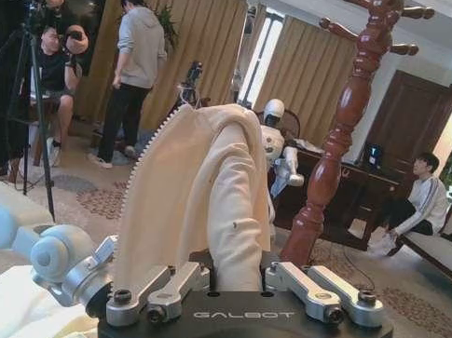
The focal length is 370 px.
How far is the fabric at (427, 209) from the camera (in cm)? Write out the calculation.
True size ≈ 33.4 cm
Edges: (411, 203), (444, 216)
Apparent size = sqrt((444 - 411)^2 + (216 - 203)^2) = 35 px
Depth = focal length * true size / apparent size = 370 * 33.4 / 35 = 353.1 cm
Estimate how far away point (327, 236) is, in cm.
367.4
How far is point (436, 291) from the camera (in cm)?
329.4
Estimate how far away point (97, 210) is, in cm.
253.9
